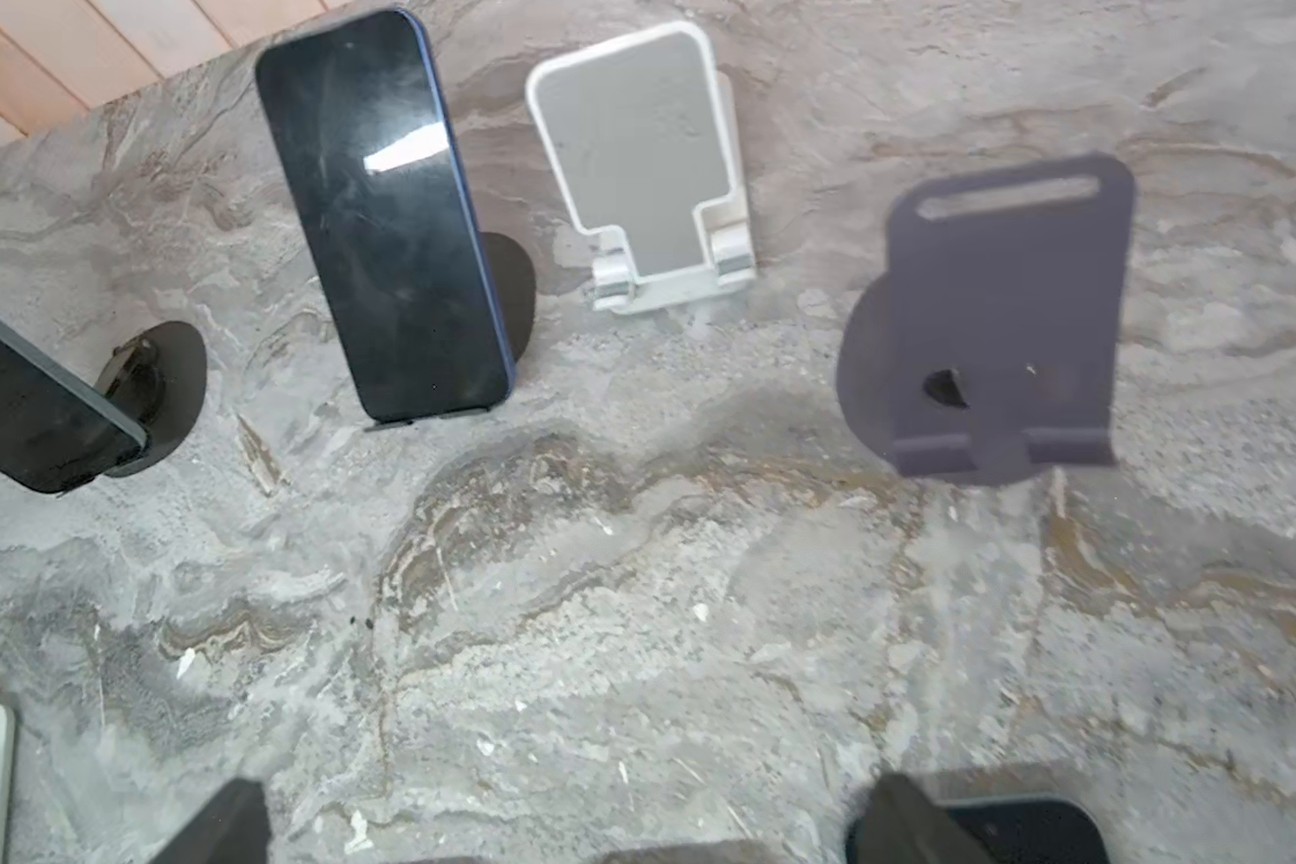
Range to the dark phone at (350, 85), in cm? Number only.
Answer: 28.7
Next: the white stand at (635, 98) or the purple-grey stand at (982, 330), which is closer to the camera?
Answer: purple-grey stand
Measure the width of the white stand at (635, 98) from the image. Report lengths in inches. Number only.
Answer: 2.7
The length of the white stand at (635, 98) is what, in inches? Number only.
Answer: 4.1
